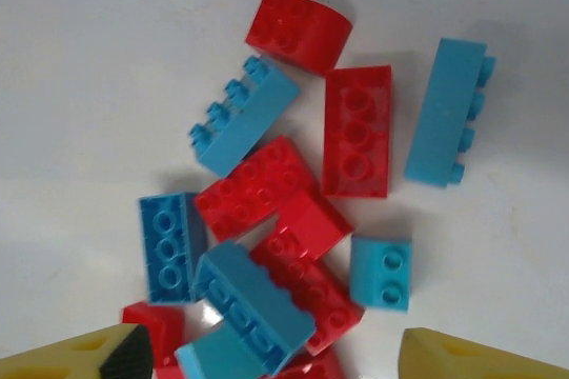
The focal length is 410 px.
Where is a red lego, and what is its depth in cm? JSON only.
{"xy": [297, 30], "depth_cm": 21.5}
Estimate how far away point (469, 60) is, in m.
0.175
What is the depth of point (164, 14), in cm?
26.4
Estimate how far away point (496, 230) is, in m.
0.200
